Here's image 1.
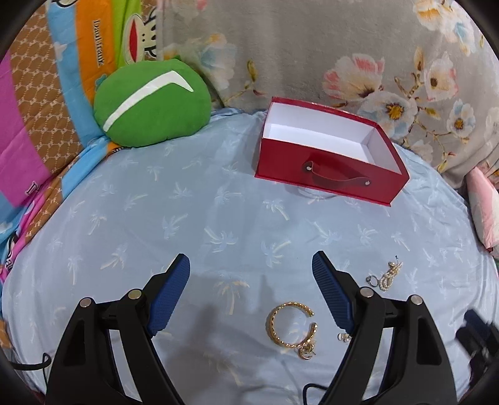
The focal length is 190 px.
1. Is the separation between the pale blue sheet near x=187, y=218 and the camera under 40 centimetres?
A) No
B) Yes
B
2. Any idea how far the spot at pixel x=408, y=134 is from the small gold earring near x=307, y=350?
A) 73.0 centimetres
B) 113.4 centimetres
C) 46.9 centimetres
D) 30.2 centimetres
A
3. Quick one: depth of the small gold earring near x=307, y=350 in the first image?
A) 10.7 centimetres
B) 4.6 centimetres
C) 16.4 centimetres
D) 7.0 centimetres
C
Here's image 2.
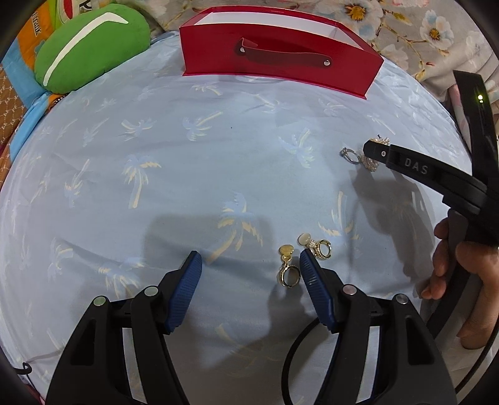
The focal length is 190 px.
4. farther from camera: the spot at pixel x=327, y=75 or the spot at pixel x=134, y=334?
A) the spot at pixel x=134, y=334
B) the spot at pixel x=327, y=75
B
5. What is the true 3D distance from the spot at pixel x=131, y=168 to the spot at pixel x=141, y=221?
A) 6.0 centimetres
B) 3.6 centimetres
A
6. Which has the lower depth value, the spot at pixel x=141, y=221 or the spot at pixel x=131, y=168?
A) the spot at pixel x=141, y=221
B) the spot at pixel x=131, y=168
A
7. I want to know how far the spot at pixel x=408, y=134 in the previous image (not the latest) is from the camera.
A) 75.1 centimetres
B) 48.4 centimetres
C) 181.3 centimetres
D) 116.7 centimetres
B
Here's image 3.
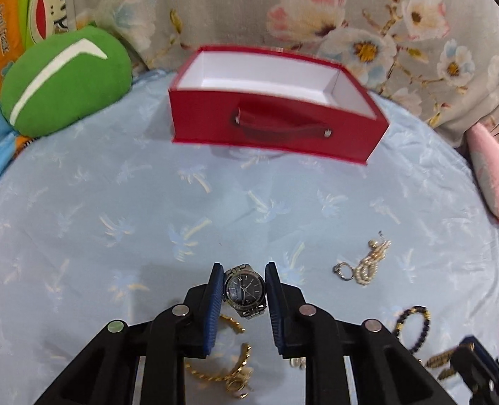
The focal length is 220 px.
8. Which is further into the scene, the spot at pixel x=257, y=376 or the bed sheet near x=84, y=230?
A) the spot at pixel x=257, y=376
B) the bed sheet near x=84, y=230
B
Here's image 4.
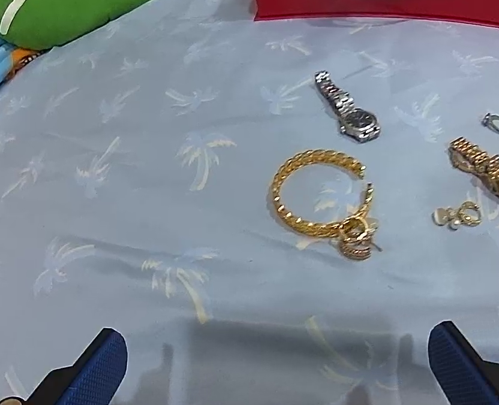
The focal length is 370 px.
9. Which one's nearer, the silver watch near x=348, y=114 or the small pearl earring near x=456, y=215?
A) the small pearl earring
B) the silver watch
A
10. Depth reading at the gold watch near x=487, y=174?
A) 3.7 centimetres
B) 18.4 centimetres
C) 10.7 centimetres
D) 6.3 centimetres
B
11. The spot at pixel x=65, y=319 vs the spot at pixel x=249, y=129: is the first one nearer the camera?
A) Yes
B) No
A
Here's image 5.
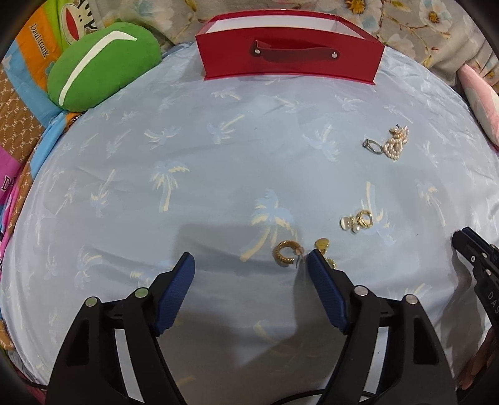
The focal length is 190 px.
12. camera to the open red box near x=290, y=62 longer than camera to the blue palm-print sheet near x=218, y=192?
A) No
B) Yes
B
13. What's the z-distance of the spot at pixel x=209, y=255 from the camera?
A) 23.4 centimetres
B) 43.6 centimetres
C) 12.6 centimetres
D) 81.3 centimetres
C
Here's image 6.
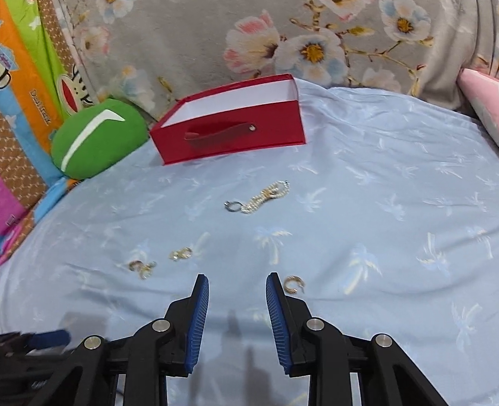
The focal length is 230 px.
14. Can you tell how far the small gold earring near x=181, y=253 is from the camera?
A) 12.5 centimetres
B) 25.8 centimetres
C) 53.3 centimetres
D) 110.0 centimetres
B
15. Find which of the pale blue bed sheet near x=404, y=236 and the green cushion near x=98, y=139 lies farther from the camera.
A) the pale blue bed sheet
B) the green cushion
B
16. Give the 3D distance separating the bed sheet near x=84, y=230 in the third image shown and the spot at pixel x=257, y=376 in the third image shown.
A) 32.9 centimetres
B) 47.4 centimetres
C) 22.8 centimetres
C
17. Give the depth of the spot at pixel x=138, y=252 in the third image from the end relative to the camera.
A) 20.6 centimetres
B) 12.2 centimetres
A
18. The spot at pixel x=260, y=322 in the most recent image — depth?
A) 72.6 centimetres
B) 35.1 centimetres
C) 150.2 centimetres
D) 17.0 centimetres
D
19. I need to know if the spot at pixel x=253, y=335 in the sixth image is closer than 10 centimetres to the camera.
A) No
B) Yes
A
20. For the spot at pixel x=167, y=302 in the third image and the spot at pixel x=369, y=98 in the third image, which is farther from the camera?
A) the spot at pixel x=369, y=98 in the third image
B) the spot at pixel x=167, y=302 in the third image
A
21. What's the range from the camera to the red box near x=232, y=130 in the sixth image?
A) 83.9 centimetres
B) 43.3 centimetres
B
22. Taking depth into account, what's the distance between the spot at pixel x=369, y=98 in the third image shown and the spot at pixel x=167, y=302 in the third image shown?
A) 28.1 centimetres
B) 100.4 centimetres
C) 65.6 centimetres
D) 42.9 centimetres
D
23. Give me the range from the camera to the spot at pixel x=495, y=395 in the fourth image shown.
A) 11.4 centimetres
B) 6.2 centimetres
B
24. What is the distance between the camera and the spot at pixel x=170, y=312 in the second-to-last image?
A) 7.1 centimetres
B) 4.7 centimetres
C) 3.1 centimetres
A
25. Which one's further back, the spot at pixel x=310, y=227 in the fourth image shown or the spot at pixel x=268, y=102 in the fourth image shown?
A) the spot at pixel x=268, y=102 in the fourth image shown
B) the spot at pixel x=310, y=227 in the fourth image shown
A
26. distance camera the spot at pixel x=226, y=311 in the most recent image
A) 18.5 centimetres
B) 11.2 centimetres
A
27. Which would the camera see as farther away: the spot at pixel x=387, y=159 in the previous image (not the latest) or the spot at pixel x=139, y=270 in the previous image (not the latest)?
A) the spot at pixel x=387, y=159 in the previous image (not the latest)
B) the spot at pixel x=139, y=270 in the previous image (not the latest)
A
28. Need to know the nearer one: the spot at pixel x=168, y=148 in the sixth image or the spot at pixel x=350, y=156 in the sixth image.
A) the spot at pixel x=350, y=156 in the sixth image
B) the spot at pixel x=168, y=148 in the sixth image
A
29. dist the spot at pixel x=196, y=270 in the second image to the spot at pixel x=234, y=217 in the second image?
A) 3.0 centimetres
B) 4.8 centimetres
B
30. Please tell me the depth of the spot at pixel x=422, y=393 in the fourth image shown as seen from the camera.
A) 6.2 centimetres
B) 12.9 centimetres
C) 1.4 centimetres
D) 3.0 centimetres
B
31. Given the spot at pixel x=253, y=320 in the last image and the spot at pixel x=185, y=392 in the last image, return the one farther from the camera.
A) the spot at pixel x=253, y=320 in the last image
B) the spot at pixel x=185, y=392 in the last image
A
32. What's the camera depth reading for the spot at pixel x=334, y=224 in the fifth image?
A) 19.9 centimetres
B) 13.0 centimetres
B
